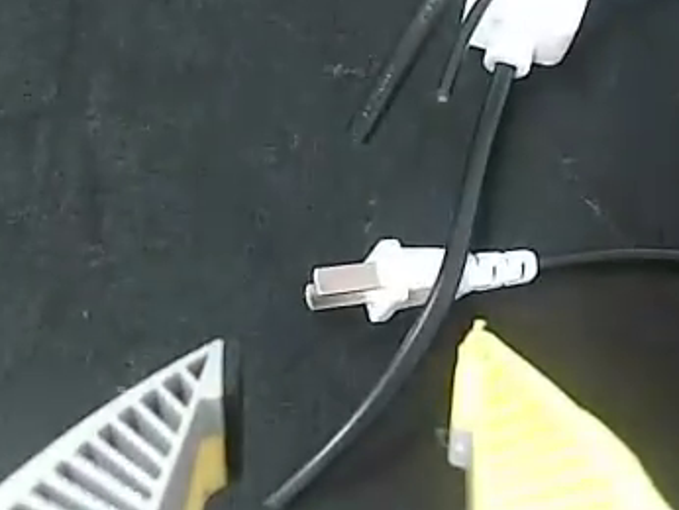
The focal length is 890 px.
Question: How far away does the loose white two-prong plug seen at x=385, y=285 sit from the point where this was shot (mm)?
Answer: ~198 mm

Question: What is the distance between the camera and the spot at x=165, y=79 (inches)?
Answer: ~9 in

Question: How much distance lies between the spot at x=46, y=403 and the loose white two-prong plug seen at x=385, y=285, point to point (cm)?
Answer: ~8 cm

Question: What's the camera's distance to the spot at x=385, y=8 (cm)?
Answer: ~24 cm

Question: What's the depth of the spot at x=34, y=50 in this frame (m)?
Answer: ~0.23 m

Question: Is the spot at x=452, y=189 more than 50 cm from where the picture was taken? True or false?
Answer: false

